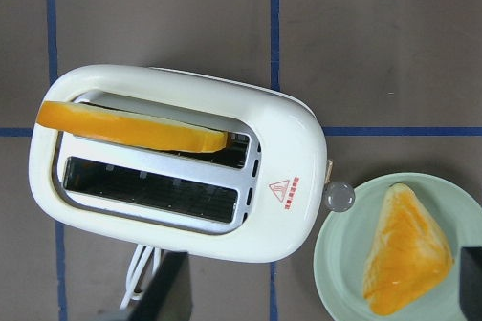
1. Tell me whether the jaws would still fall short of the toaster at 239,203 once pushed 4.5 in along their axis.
Yep.
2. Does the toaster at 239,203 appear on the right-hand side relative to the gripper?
Nope.
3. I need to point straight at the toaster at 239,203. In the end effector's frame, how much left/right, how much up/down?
1.9 in to the left / 1.5 in down.
